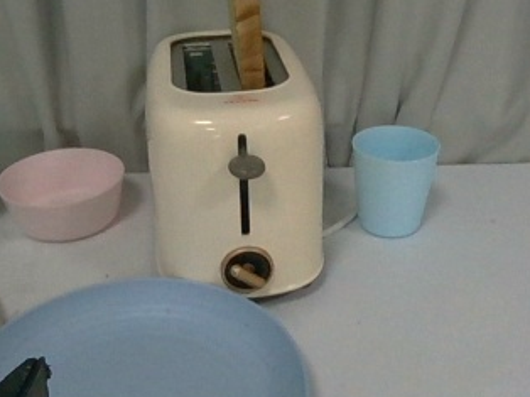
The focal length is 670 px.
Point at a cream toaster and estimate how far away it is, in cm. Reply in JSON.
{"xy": [235, 156], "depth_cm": 46.0}
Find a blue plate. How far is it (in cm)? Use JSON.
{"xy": [179, 387], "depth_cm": 45.4}
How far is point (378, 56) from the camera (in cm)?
64.0
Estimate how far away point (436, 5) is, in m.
0.618
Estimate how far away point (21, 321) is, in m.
0.480
